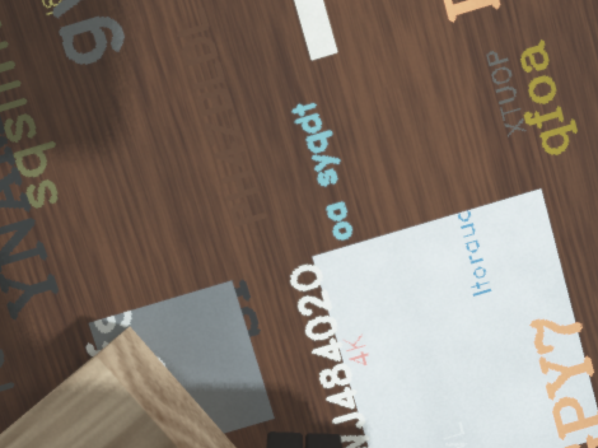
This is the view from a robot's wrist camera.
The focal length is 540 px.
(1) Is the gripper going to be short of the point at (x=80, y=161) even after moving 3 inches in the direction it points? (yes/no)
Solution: no
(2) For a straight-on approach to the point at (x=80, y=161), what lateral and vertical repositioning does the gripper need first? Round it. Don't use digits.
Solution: left three inches, up three inches
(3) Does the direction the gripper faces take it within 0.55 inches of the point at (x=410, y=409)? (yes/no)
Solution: no
